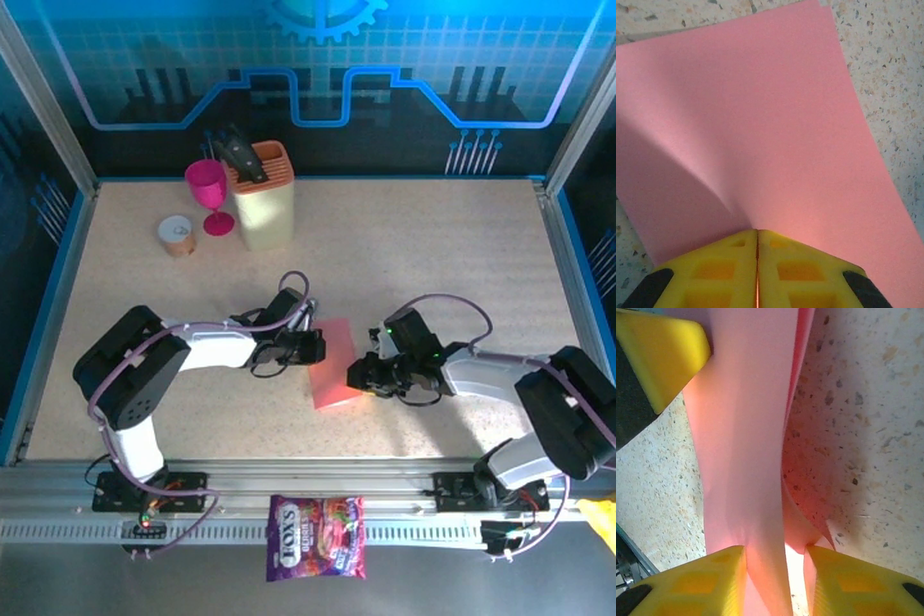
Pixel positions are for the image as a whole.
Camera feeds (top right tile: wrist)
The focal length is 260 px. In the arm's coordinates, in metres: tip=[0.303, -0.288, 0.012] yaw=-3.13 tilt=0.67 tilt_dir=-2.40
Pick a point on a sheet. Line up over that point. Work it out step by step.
Sheet: pixel (740, 124)
Where the gripper would land: (755, 242)
Gap right in the picture: about -0.007 m
Gap up in the picture: about 0.043 m
Picture right, in the arm's axes = (cos(yaw), sin(yaw)) = (cos(-3.13), sin(-3.13)) = (-1.000, -0.012)
Picture up, in the arm's axes = (-sin(yaw), cos(yaw)) = (0.012, -1.000)
Move = gap right * picture right + gap up * picture up = -0.007 * (-1.000, -0.012) + 0.043 * (0.012, -1.000) = (0.008, -0.043) m
New position = tip + move = (0.303, -0.288) + (0.008, -0.043) = (0.311, -0.331) m
Distance to move = sqrt(0.008^2 + (-0.043)^2) = 0.044 m
Lined up already (within 0.02 m)? 0.044 >= 0.02, so no
